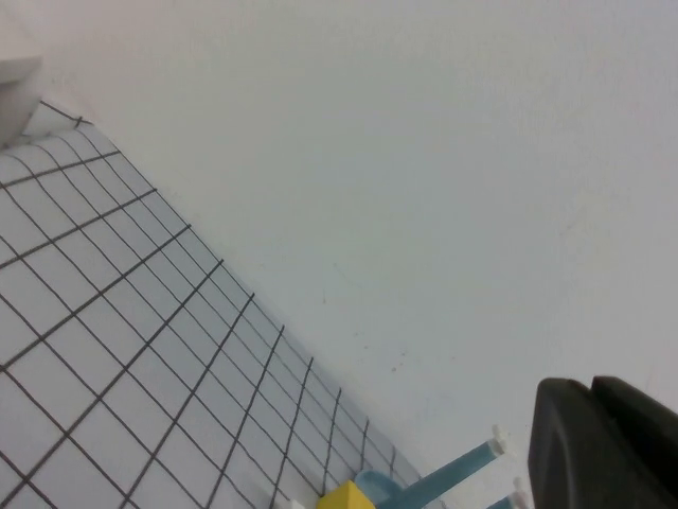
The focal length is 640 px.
Input: Depth of pixel x=436, y=264 from the viewer in cm? Digits only.
Output: 64.3
Input: dist pixel x=436, y=264 to pixel x=373, y=200 in cm? Digits only.
Output: 9.1
Input: What's the z-distance of pixel x=138, y=422 from the camera in cm? Digits only.
Output: 38.3
Input: Depth reading at pixel x=329, y=185 in cm? Digits only.
Output: 62.1
Input: How far away from the viewer does pixel x=373, y=200 sit in cm? Digits only.
Output: 62.4
Input: Which is the more distant of pixel x=432, y=407 and pixel x=345, y=109?
Output: pixel x=432, y=407
